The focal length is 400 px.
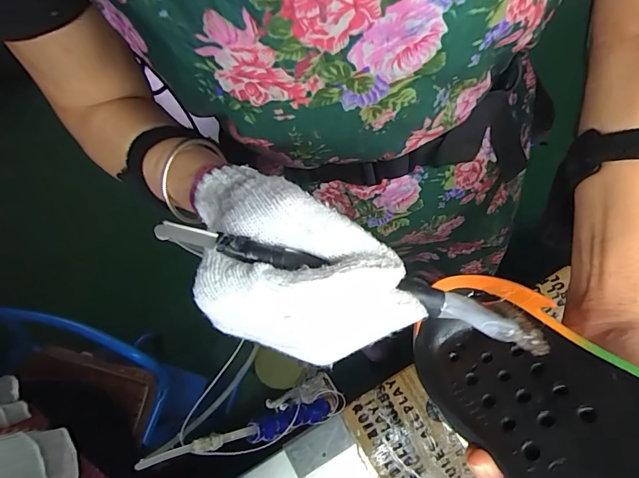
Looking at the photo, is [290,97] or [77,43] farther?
[77,43]

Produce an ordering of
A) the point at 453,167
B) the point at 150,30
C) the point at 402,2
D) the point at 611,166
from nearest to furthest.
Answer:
the point at 402,2 → the point at 150,30 → the point at 611,166 → the point at 453,167

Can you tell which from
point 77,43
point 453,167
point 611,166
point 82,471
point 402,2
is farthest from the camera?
point 82,471

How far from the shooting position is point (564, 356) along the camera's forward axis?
19.5 centimetres

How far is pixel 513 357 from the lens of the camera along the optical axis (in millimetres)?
219

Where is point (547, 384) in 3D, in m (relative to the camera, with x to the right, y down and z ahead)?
(0.118, 0.075, 0.192)

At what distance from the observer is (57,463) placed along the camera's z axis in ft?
1.975

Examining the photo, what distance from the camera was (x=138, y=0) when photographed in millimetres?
181

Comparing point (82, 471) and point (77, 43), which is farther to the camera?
point (82, 471)

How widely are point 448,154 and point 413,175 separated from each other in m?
0.036

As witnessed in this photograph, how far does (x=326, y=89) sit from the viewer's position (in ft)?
0.704

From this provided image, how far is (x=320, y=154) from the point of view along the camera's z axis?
27.6 centimetres

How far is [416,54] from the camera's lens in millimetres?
200

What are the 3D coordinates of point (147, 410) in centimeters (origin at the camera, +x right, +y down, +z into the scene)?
(-35.3, 35.9, 84.3)

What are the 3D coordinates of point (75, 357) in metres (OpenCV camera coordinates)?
(-0.566, 0.283, 0.981)

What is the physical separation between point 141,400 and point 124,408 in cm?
4.0

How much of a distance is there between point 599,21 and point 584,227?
152 millimetres

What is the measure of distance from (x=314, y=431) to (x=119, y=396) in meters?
0.526

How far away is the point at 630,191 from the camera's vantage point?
0.762 ft

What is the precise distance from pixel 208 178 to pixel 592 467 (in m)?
0.253

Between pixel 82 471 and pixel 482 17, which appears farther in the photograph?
pixel 82 471

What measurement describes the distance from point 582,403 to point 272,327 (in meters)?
0.154

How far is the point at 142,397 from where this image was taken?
2.812ft
